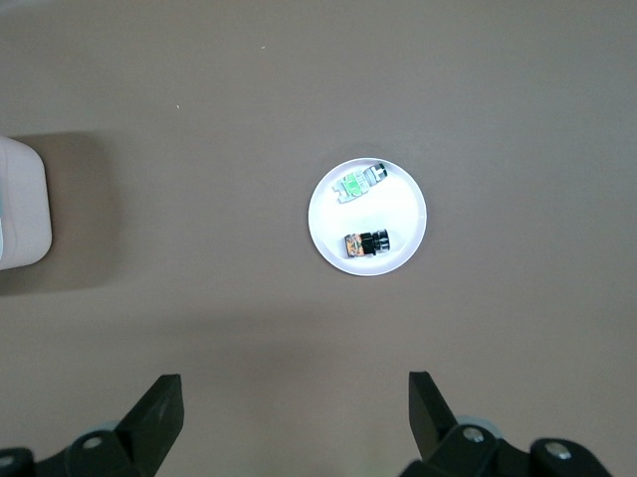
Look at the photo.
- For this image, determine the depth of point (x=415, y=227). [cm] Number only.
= 60.9
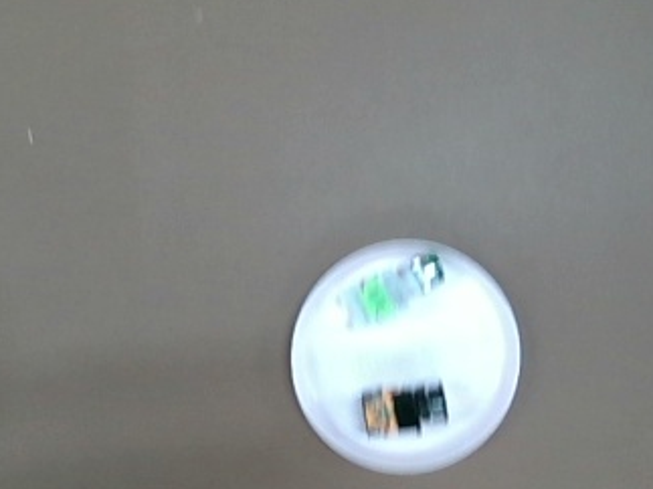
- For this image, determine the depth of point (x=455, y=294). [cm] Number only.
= 63.6
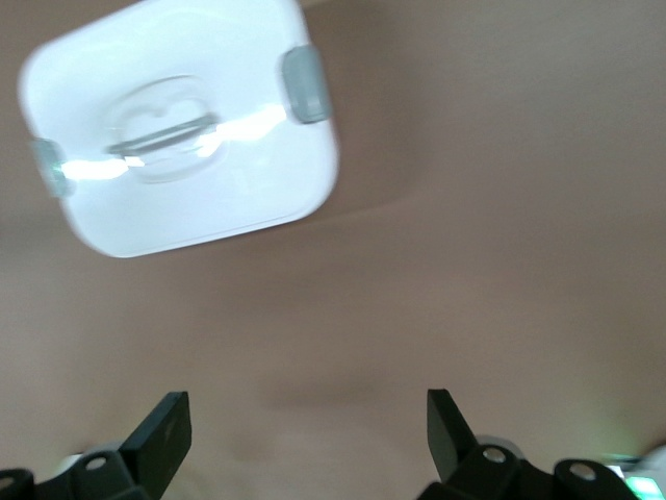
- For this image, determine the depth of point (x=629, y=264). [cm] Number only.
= 49.2
